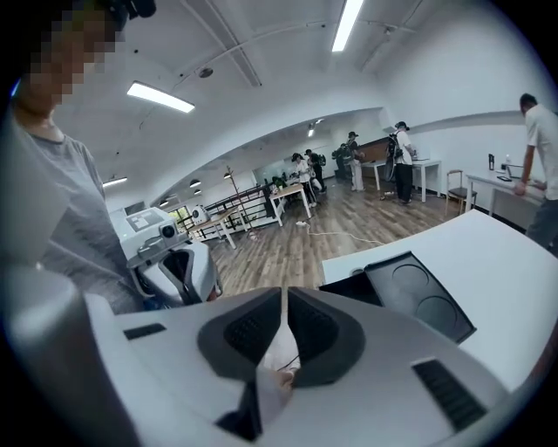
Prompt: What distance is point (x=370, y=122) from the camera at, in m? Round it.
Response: about 2.85 m

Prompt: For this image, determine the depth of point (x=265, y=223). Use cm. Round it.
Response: about 337 cm

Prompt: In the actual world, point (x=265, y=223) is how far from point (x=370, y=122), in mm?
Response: about 4244 mm

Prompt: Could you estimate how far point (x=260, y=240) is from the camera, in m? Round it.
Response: about 2.71 m

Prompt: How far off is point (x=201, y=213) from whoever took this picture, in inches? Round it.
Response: about 102 in

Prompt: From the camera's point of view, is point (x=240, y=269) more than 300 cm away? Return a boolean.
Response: false

